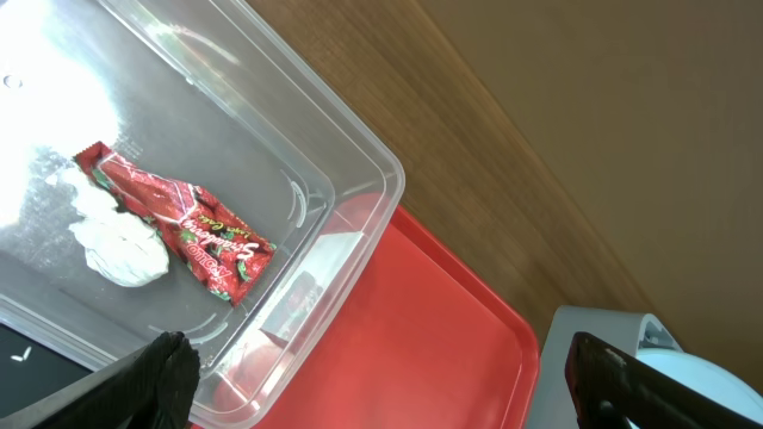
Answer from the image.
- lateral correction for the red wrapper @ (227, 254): left
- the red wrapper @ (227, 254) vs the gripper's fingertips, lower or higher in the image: higher
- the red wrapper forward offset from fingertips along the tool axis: 6.4 inches
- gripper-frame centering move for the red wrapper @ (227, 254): 4.3 inches left; 2.9 inches down
